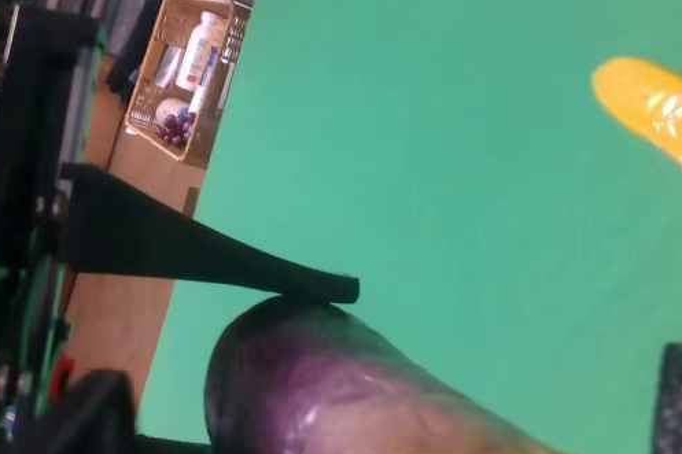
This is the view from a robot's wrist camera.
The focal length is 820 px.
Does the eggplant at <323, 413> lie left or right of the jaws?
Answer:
Left, I think.
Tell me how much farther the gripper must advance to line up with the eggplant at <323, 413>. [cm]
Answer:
1.1 centimetres or so.
